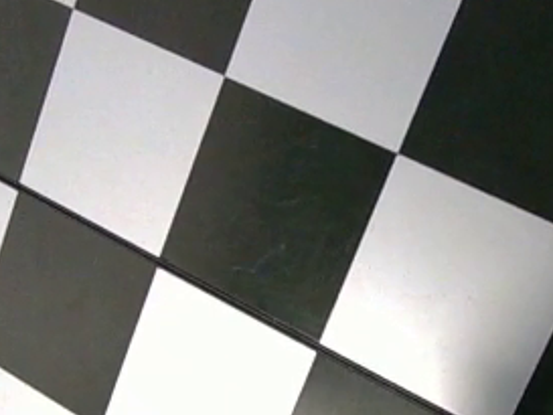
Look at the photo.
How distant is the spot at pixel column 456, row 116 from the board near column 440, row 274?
0.023 m
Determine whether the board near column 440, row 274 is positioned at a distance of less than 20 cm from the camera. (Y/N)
Y
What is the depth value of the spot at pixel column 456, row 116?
0.113 m
